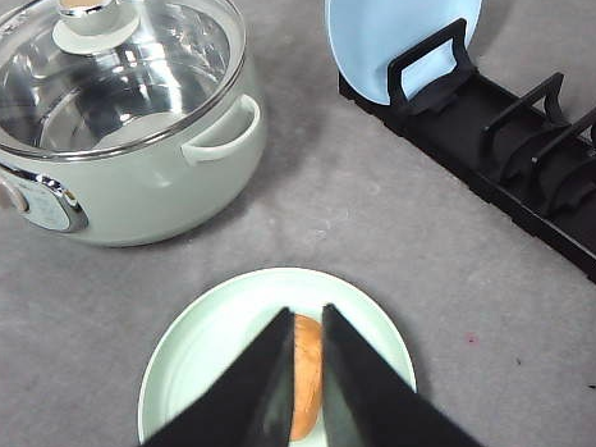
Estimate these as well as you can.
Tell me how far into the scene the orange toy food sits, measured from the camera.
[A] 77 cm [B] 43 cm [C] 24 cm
B

